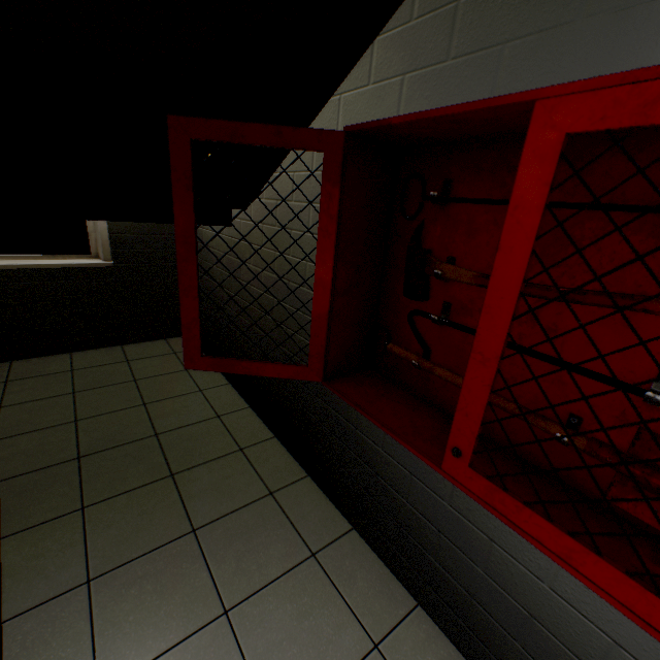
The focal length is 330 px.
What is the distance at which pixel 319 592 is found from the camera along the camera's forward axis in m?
1.67

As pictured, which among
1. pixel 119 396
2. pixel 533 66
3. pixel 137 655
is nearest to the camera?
pixel 533 66

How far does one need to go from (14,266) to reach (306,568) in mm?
3796

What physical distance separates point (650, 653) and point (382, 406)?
1.01m

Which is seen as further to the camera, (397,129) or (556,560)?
(397,129)

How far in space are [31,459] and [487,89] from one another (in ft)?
10.9

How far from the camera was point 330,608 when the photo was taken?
161 centimetres

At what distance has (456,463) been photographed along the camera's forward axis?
1001mm

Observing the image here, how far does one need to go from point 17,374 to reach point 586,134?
4593mm

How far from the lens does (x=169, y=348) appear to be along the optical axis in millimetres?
4156

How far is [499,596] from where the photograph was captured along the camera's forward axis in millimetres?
1291

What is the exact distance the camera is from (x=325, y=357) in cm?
147

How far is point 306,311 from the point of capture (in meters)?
2.11

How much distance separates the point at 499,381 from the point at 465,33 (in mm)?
1173

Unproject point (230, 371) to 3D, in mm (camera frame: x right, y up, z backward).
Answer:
(-452, -190, -1499)

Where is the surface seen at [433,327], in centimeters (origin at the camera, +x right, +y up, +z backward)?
(42, 1, -135)

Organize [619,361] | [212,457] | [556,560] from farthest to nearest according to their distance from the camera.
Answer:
[212,457] > [619,361] > [556,560]

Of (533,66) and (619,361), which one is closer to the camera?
(619,361)

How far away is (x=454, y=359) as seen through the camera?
1.29m

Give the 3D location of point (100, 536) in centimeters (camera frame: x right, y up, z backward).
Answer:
(-128, -115, -184)

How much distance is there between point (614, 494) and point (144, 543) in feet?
7.06

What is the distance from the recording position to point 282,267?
2.28 m
